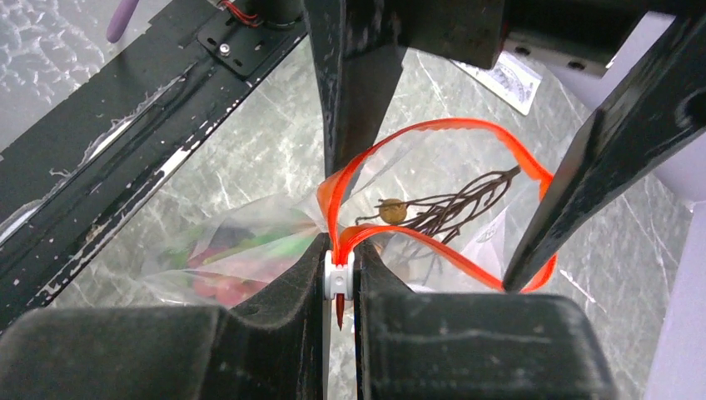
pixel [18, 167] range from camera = 32 cm
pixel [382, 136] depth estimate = 46 cm
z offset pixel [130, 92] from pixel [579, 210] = 26 cm
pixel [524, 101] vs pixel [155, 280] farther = pixel [524, 101]
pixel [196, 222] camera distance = 37 cm
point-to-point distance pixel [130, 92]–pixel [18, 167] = 12 cm
